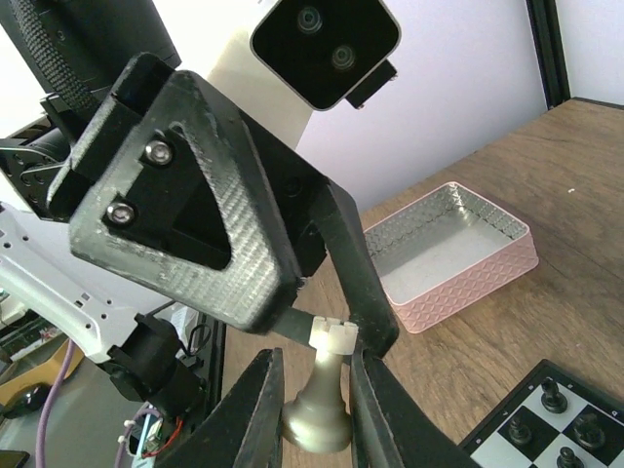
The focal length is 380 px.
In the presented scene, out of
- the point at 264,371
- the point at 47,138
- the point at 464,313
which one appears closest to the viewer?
the point at 264,371

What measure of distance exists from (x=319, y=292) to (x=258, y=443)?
0.528 metres

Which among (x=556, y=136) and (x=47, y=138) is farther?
(x=556, y=136)

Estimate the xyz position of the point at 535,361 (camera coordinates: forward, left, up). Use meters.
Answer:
(0.346, -0.208, -0.117)

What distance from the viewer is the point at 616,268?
0.378 metres

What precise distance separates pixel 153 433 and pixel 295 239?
19.11 inches

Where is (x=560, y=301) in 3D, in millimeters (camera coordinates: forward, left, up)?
(379, -252, -68)

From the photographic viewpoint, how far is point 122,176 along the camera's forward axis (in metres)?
0.109

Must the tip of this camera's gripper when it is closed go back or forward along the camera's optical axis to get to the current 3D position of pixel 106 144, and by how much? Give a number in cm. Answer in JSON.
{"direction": "forward", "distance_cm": 3.1}

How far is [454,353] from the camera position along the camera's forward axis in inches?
15.47

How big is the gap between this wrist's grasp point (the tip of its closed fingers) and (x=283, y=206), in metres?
0.075

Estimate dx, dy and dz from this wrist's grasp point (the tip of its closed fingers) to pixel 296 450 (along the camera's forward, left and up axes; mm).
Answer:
(301, 15, -193)

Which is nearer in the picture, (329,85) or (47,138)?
(329,85)

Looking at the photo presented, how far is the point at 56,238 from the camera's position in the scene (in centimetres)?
66.4

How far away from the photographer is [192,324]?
69.5 centimetres

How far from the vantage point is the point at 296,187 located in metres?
0.154

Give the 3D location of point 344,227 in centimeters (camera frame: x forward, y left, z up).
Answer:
(13.0, -1.2, 0.2)

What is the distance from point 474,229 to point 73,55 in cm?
49.2

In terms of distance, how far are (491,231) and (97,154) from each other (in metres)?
0.487

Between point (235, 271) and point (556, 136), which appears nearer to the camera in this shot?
point (235, 271)

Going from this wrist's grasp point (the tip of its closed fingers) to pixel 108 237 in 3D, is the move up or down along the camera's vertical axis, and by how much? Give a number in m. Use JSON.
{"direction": "up", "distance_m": 0.033}

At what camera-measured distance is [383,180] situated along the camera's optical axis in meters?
0.752

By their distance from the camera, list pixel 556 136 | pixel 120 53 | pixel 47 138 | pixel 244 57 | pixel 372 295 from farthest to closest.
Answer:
pixel 556 136, pixel 47 138, pixel 120 53, pixel 244 57, pixel 372 295

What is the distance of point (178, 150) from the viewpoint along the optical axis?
0.358ft

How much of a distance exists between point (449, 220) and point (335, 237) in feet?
1.560

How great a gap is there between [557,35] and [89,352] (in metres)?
0.854

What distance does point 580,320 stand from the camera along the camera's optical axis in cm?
35.5
